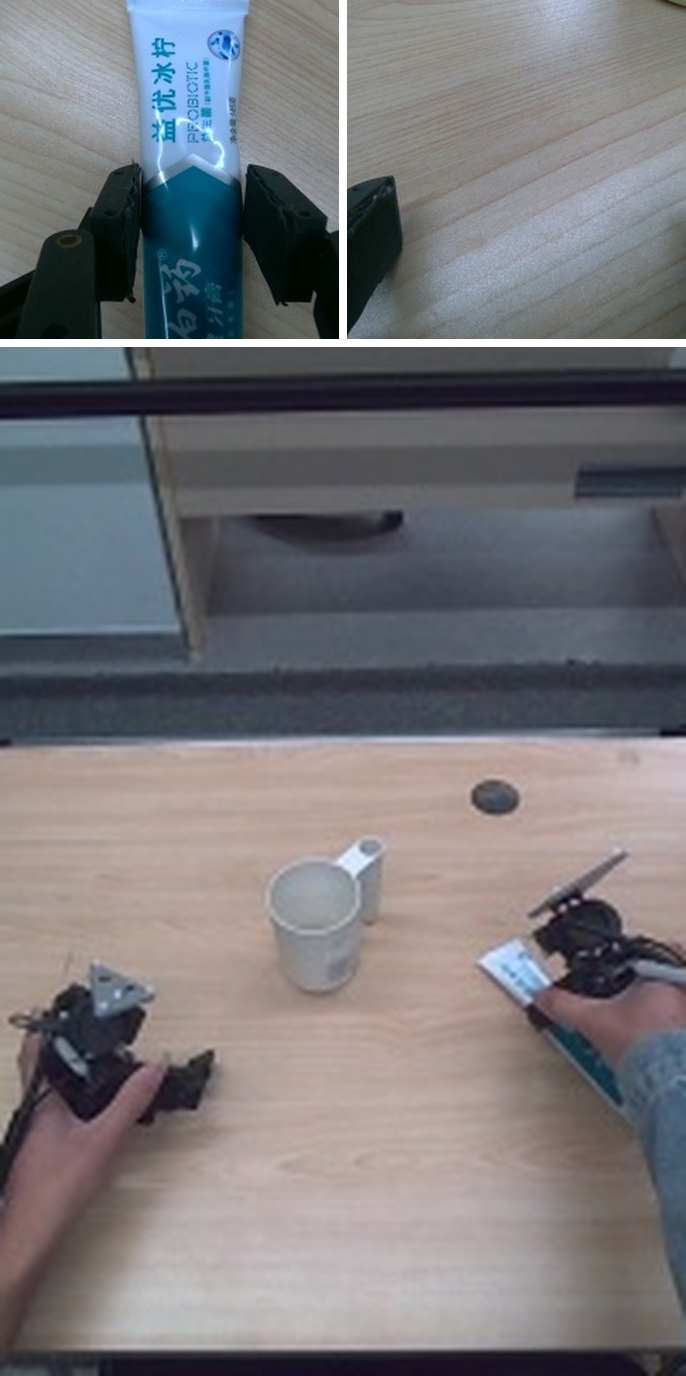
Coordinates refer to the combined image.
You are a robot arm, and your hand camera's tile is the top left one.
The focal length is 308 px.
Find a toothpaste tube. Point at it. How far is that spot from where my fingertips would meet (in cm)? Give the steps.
Where the fingertips would meet: pixel (190, 187), depth ≈ 11.2 cm
Toothpaste tube: pixel (188, 141), depth ≈ 10.0 cm
Ahead = object depth - fingertip depth = 10.0 - 11.2 = -1.2 cm
Right of the fingertips ≈ -0.2 cm
Down from the fingertips ≈ -1.5 cm
Straight-line distance = √(ahead² + right² + down²) = √((-1.2)² + (-0.2)² + (-1.5)²) = 1.9 cm
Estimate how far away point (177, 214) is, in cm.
8.4
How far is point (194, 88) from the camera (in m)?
0.105
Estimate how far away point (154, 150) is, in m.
0.088
